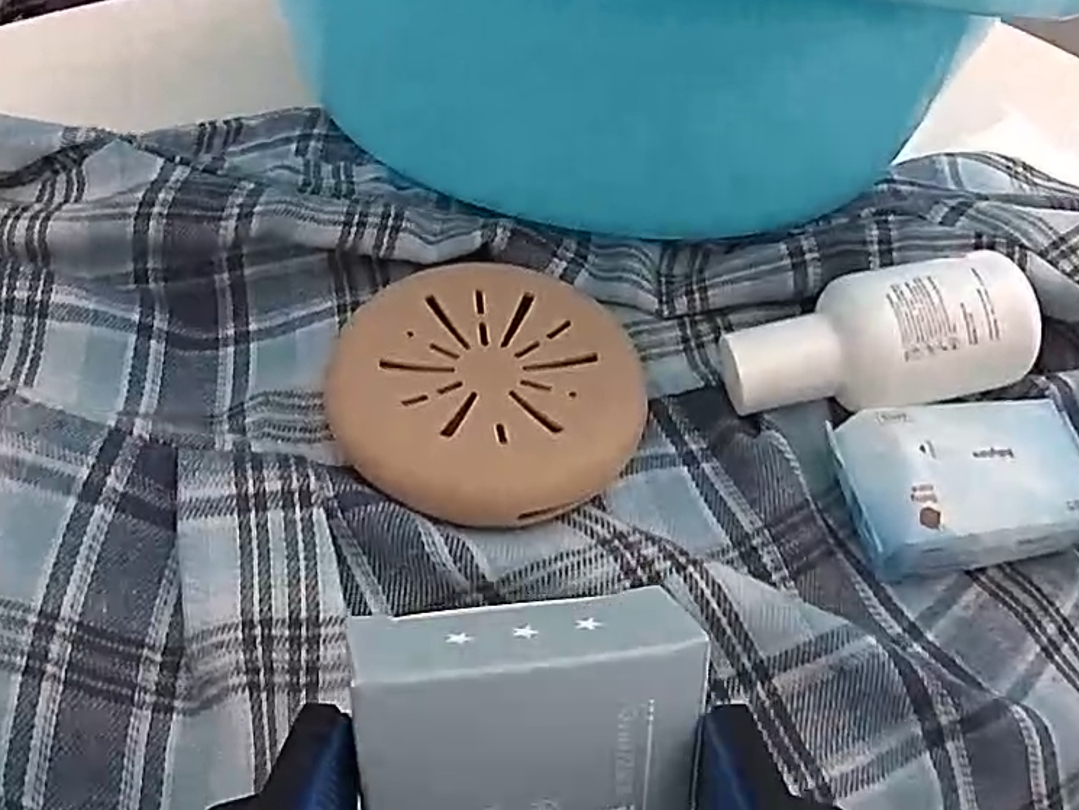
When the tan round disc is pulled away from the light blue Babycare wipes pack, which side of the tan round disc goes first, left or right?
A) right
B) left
B
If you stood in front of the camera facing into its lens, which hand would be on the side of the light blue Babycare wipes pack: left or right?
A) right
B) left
B
